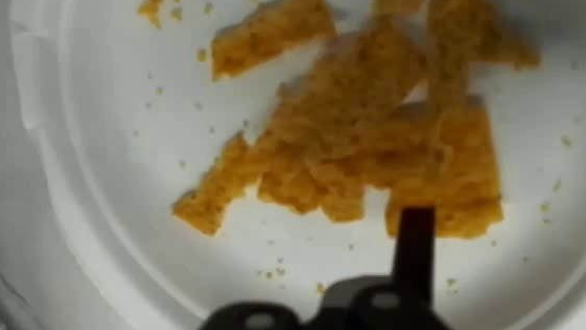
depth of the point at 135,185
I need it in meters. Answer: Around 0.198 meters.
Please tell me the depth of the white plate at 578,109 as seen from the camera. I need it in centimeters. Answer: Around 16.0 centimeters.
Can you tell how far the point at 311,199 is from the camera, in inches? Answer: 7.2 inches.
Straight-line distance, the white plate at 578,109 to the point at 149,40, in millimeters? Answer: Approximately 100 millimeters.
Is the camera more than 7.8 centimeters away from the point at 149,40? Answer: Yes
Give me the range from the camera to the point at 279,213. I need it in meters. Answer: Close to 0.192 meters.
